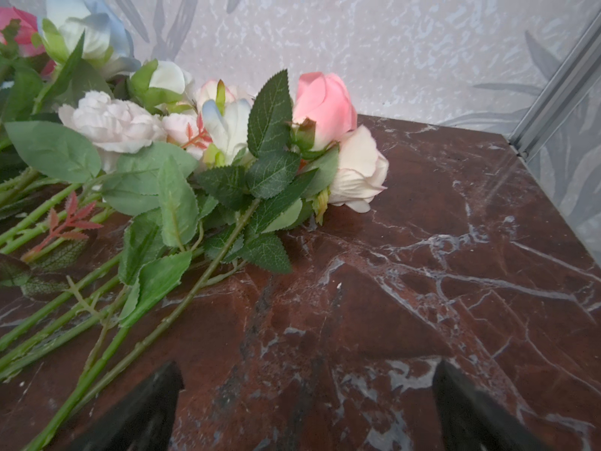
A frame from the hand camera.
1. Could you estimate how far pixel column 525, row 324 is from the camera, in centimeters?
Looks like 19.3 cm.
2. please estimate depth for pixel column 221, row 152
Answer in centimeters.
It's 19.0 cm away.
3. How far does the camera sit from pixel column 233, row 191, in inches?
6.5 in from the camera.
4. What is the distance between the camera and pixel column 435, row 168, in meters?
I'd say 0.313 m.
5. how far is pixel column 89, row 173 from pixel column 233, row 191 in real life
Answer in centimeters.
Estimated: 9.4 cm.
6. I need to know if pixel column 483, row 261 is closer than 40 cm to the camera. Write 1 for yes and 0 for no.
1
